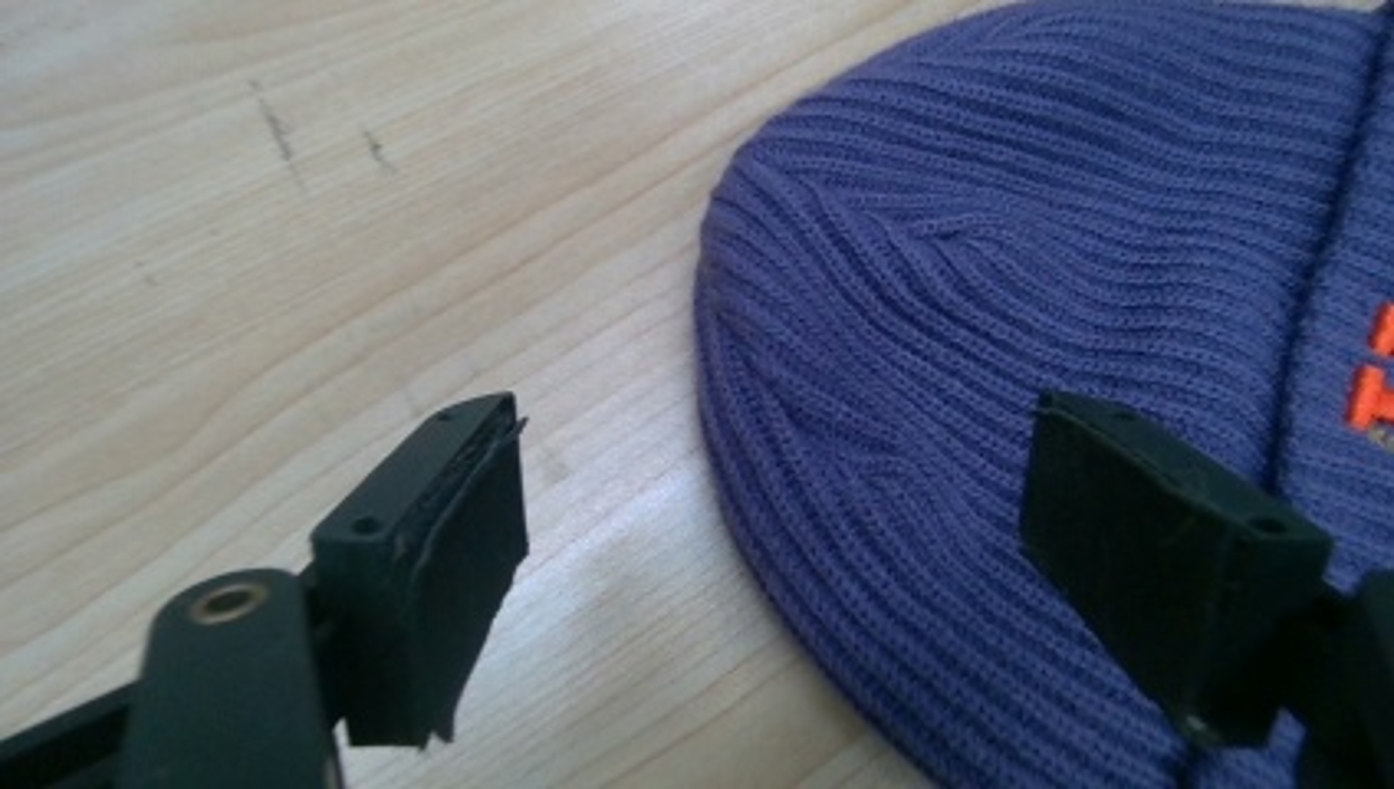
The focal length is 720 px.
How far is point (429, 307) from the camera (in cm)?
17.4
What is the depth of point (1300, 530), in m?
0.06
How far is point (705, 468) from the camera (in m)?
0.16
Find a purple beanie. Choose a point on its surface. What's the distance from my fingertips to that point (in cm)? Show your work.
Where the fingertips would meet: at (758, 442), depth ≈ 11.4 cm
Purple beanie: at (1066, 205), depth ≈ 17.0 cm
Forward = object depth − fingertip depth = 17.0 − 11.4 = 5.6 cm
Right of the fingertips ≈ 7.9 cm
Down from the fingertips ≈ -5.3 cm
Straight-line distance = √(forward² + right² + down²) = √(5.6² + 7.9² + (-5.3)²) = 11.0 cm
